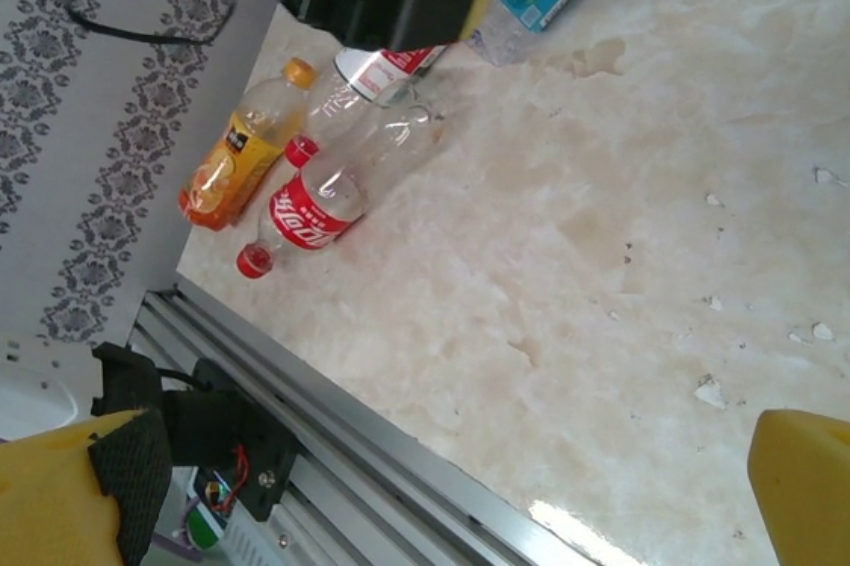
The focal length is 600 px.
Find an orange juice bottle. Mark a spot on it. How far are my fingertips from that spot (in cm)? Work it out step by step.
Where the fingertips would meet: at (459, 440), depth ≈ 9.3 cm
Orange juice bottle: at (245, 155), depth ≈ 59.5 cm
Forward = object depth - fingertip depth = 59.5 - 9.3 = 50.2 cm
Right of the fingertips ≈ -21.1 cm
Down from the fingertips ≈ -9.5 cm
Distance = √(forward² + right² + down²) = √(50.2² + (-21.1)² + (-9.5)²) = 55.3 cm
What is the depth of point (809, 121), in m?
0.288
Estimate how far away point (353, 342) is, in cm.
46.8
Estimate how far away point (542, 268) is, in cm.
36.9
